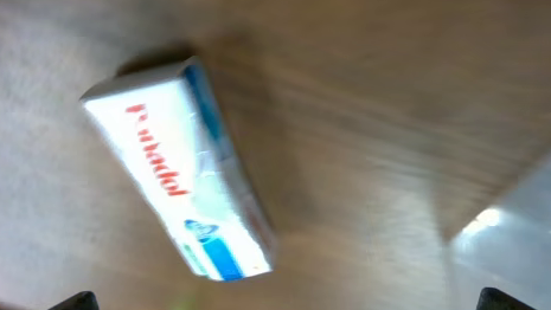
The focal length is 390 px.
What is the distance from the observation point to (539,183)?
18.2 cm

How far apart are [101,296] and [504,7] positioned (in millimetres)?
338

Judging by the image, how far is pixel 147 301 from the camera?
1.019ft

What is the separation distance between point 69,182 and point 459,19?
23.0 centimetres

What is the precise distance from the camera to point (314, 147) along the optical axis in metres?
0.194

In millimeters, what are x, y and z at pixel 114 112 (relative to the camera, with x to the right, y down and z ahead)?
(-68, -18, 166)

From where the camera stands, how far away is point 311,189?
211 mm

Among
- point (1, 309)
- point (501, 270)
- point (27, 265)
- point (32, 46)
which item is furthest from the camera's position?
point (1, 309)

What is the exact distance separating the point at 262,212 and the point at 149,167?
2.84 inches

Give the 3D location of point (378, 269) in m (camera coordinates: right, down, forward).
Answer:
(0.066, 0.073, 0.239)

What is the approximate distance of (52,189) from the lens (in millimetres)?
248

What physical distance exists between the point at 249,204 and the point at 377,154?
0.071 metres

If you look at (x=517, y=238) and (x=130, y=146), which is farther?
(x=517, y=238)

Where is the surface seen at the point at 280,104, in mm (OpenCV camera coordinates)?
(2, -24, 184)

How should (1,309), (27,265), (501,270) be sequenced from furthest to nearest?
(1,309) → (27,265) → (501,270)

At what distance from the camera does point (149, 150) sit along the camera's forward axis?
0.174m

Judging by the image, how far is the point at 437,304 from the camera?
0.251 metres

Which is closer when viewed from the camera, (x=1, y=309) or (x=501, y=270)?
(x=501, y=270)

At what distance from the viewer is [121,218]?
0.829 feet

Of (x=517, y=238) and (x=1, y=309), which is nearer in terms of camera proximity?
(x=517, y=238)

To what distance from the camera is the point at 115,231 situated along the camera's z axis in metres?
0.262

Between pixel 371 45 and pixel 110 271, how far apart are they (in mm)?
252

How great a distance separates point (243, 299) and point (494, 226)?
0.181m
